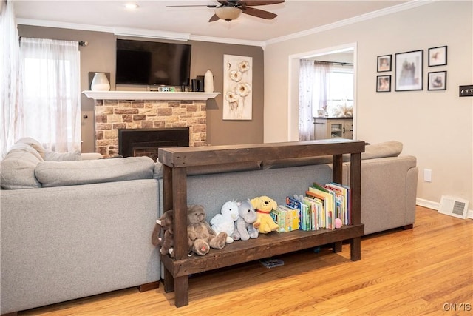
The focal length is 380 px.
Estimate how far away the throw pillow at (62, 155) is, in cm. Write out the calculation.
Opposite edges: (44, 155), (80, 156)
Real size ≈ 31.9 cm
Apparent size = √((80 − 44)² + (156 − 155)²) = 36 px
Depth = focal length × real size ÷ apparent size = 380 × 31.9 ÷ 36 = 336.7 cm
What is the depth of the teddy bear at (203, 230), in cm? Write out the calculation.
Opposite edges: (200, 205), (200, 255)
Real size ≈ 30.5 cm
Apparent size = 255 − 205 = 50 px
Depth = focal length × real size ÷ apparent size = 380 × 30.5 ÷ 50 = 231.8 cm
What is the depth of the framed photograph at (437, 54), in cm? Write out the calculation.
Opposite edges: (437, 46), (437, 66)
Real size ≈ 21.9 cm
Apparent size = 66 − 46 = 20 px
Depth = focal length × real size ÷ apparent size = 380 × 21.9 ÷ 20 = 416.1 cm
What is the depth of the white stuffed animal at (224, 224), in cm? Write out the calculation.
Opposite edges: (235, 200), (226, 243)
Real size ≈ 27.8 cm
Apparent size = √((235 − 226)² + (243 − 200)²) = 44 px
Depth = focal length × real size ÷ apparent size = 380 × 27.8 ÷ 44 = 240.1 cm
